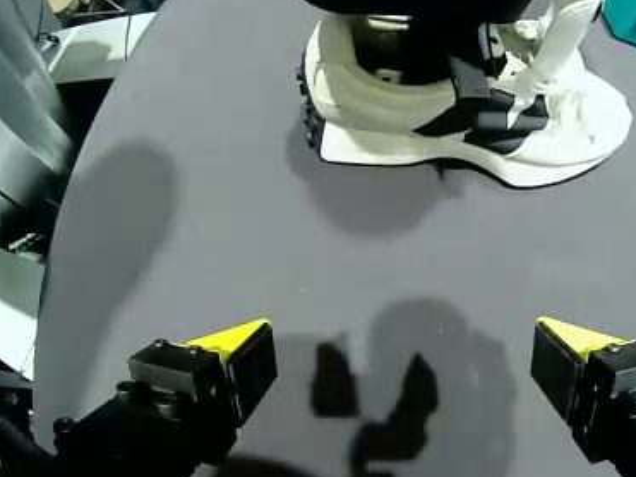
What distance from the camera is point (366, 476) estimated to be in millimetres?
211

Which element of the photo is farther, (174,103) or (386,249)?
(174,103)

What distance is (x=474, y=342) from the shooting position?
232 mm

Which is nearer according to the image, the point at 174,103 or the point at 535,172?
the point at 535,172

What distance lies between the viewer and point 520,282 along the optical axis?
24.0cm

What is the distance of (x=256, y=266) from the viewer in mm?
265

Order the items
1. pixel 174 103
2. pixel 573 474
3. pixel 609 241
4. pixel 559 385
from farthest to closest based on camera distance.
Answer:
pixel 174 103
pixel 609 241
pixel 573 474
pixel 559 385

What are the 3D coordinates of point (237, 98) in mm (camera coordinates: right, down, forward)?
(-79, -125, 315)

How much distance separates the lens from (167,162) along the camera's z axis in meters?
0.301

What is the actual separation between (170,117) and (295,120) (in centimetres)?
12.6

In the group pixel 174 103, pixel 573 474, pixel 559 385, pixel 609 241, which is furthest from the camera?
pixel 174 103

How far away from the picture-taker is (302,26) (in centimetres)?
34.0

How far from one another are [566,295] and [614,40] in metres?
0.381

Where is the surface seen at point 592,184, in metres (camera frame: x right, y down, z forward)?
(0.243, -0.044, 0.256)

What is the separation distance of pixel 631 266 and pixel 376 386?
0.240m

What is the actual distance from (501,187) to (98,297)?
0.350 m

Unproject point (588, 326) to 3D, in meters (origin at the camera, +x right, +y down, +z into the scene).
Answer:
(0.204, 0.077, 0.220)

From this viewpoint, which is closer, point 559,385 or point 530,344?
point 559,385

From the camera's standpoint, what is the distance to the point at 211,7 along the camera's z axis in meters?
0.367

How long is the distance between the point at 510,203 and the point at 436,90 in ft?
0.389

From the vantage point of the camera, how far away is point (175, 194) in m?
0.290

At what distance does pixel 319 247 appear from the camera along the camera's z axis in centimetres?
26.5

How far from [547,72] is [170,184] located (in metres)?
0.301
